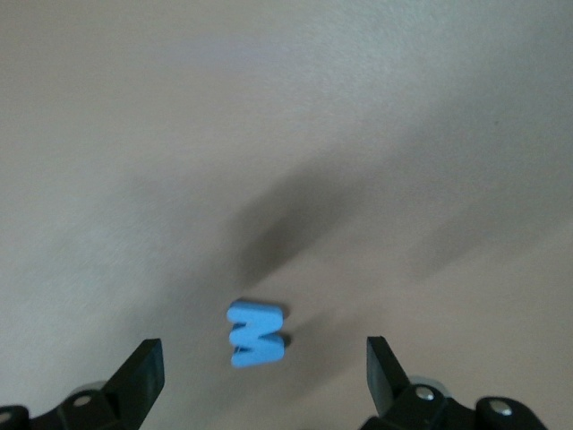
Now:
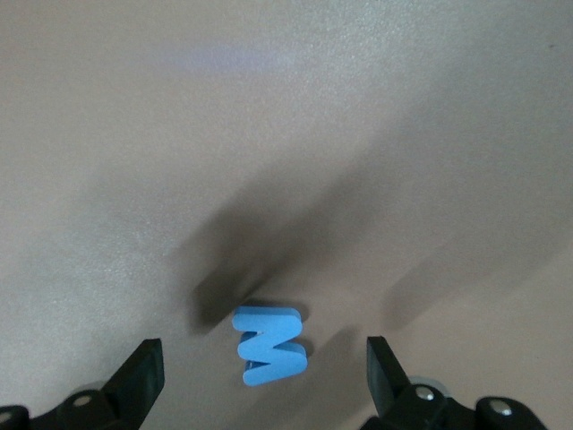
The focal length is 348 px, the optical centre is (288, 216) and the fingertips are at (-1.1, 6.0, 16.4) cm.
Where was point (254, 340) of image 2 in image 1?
[243, 330]
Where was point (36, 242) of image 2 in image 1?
[66, 232]
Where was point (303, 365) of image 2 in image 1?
[281, 353]
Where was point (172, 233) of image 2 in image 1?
[189, 232]
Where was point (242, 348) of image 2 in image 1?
[232, 336]
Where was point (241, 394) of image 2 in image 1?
[228, 373]
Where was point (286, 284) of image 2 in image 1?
[279, 280]
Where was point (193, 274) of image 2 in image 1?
[202, 270]
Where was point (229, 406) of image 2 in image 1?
[217, 383]
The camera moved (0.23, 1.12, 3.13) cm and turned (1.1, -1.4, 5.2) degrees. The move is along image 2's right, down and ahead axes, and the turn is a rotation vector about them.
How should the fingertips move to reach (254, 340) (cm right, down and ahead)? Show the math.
Match in image 1: (243, 330)
Lens distortion: small
With the camera's turn undone = (243, 330) rotated by (-1.1, 1.4, -5.2) degrees = (262, 340)
Shift in x = 262 - 254 = 8 px, too small to triangulate
Depth ≈ 16.3 cm
Right of the camera = (x - centre x) × depth / focal length = (254 - 288) × 16.3 / 348 = -1.6 cm
Down from the camera = (y - centre y) × depth / focal length = (340 - 216) × 16.3 / 348 = 5.8 cm
From the fingertips = (right, down, depth) - fingertips = (-1.6, 5.8, 16.3) - (-1.1, 6.0, 16.4) = (-0.5, -0.2, -0.1) cm
Between the fingers? yes
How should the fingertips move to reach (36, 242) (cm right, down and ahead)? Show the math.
Match in image 1: (66, 232)
Lens distortion: small
With the camera's turn undone = (66, 232) rotated by (-1.1, 1.4, -5.2) degrees = (80, 258)
Shift in x = 80 - 36 = 44 px
Pixels from centre = 80 - 288 = -208 px
Depth = (focal length × move right - pixels from centre × move ahead) / shift = (348 × 0.23 - (-208) × 3.13) / 44 = (80.04 - (-651.04)) / 44 = 731.08 / 44 = 16.6 cm
Right of the camera ≈ -12.2 cm
Down from the camera ≈ 1.3 cm
From the fingertips = (right, down, depth) - fingertips = (-12.2, 1.3, 16.6) - (-1.1, 6.0, 16.4) = (-11.1, -4.7, 0.2) cm
Between the fingers? no
